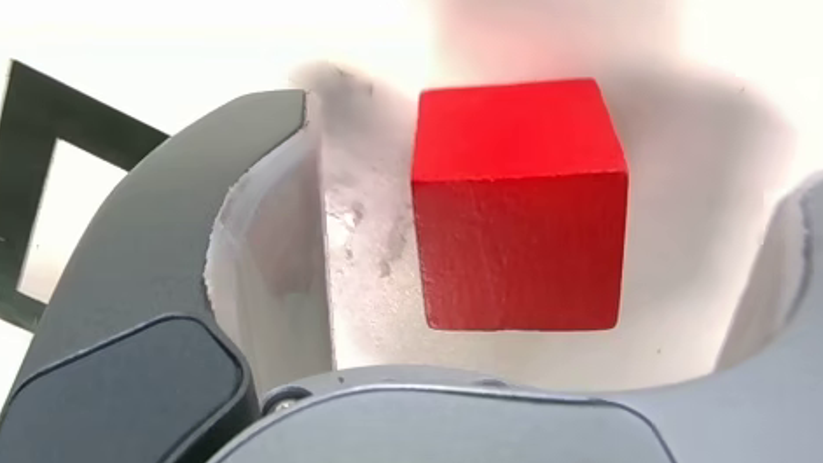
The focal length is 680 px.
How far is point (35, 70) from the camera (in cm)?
18.3
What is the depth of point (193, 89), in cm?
17.7
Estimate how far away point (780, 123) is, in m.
0.154
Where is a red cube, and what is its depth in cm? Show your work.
Pixel: (521, 205)
Edges: (413, 205), (626, 205)
Span in the image = 626 - 413 = 213 px
True span ~ 3.7 cm
Depth = focal length * true span / span in the image = 680 * 3.7 / 213 = 11.8 cm
